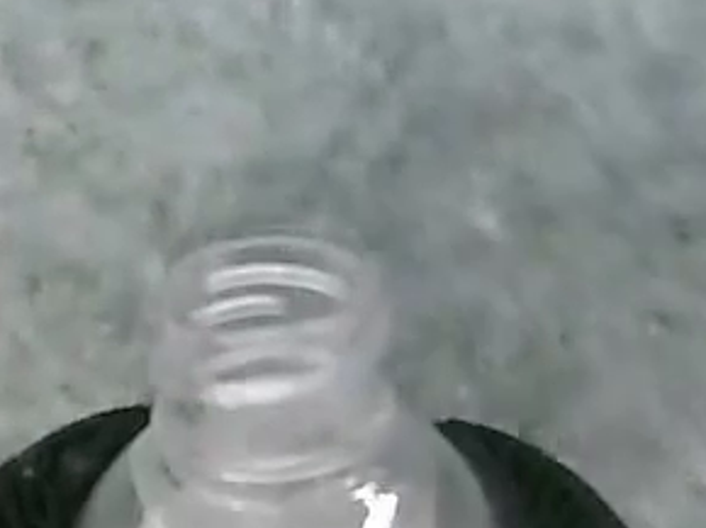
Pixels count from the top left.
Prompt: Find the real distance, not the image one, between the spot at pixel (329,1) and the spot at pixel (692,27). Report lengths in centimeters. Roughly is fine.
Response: 4 cm

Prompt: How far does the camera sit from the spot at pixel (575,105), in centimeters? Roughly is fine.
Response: 11 cm

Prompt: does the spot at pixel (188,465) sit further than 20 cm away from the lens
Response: No

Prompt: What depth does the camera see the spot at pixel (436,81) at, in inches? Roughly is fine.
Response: 4 in

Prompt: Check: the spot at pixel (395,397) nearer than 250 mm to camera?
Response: Yes

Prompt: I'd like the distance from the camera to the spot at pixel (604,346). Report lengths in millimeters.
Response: 123 mm

